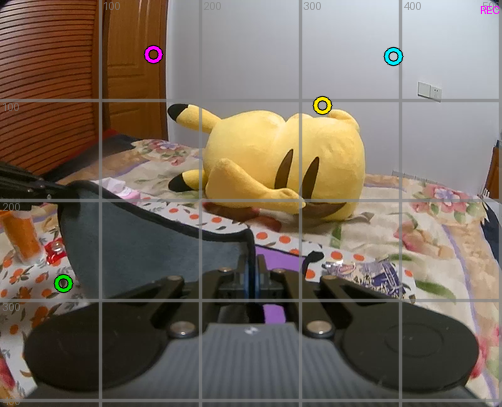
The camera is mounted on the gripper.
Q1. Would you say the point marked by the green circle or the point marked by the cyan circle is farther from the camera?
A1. the point marked by the cyan circle

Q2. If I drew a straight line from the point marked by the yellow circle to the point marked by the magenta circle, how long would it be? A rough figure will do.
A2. approx. 137 cm

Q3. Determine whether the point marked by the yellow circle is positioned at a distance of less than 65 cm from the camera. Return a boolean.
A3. false

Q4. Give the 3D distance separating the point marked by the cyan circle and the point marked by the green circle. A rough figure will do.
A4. approx. 172 cm

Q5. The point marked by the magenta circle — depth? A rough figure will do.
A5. approx. 145 cm

